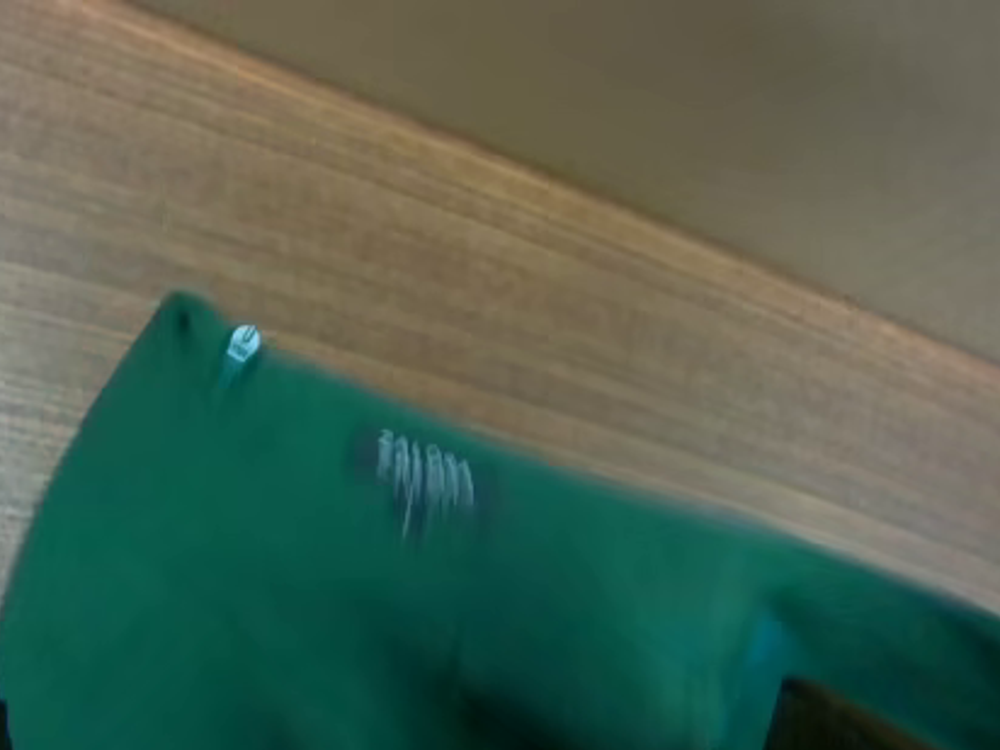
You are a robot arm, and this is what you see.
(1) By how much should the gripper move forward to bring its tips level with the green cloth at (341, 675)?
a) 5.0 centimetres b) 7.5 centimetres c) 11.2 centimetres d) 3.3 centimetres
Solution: c
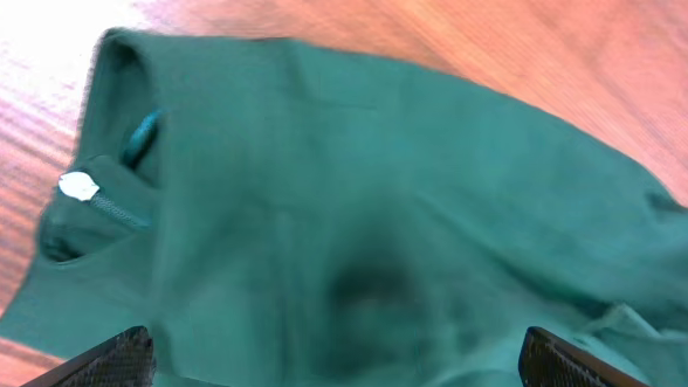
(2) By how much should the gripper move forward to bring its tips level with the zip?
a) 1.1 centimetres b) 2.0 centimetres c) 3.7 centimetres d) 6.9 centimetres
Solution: d
